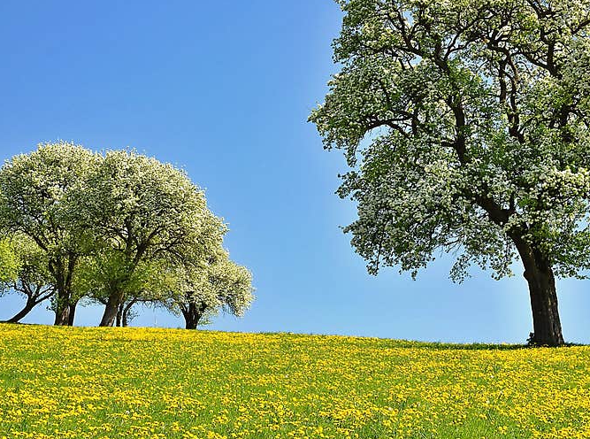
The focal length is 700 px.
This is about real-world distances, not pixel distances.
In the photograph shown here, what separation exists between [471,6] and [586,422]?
2345cm

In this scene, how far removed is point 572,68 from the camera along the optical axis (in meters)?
34.6

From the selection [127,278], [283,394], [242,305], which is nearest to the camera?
[283,394]

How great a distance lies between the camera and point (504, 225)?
3304 centimetres

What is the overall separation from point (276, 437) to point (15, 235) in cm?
5435

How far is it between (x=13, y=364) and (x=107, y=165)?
30910 mm

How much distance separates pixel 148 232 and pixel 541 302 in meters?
30.9

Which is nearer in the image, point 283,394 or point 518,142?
point 283,394

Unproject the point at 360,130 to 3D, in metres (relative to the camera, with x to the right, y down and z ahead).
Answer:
(3.43, -4.65, 36.43)

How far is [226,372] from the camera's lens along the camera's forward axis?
25.3 m

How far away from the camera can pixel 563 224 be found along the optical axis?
32311mm

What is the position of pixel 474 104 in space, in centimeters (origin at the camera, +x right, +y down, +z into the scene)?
(935, -596, 3606)

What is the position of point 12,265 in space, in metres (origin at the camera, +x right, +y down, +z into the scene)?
(-23.38, 3.85, 58.62)

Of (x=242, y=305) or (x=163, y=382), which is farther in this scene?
(x=242, y=305)

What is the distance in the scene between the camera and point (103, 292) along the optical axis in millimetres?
55765

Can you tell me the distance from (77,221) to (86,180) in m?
3.90

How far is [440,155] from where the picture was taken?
33829 mm

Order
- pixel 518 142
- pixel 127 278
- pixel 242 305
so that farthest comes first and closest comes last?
pixel 242 305, pixel 127 278, pixel 518 142

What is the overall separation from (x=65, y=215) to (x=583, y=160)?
37.9 metres

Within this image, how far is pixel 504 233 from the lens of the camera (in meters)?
33.6

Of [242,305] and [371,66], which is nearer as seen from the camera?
[371,66]

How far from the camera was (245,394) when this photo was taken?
20714 millimetres

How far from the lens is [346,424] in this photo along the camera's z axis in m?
16.9
